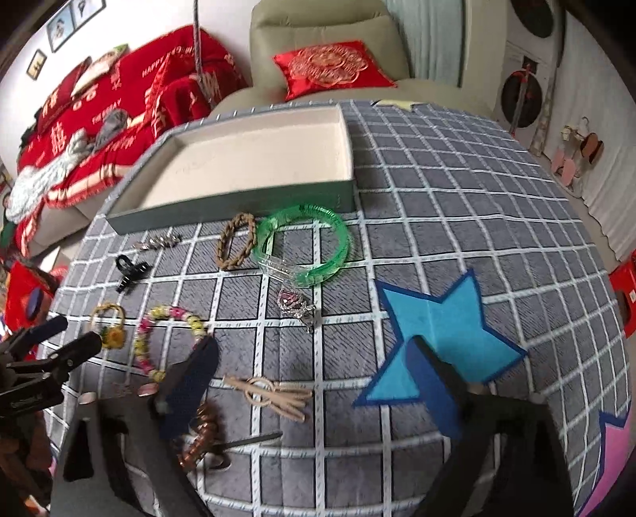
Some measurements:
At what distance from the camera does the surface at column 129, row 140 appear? 77.3 centimetres
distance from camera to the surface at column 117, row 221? 22.0 centimetres
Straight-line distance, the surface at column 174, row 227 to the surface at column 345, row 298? 19.5 centimetres
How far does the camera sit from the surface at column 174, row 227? 23.3 centimetres
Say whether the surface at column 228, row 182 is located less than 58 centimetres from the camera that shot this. yes
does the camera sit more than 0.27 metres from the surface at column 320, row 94 yes
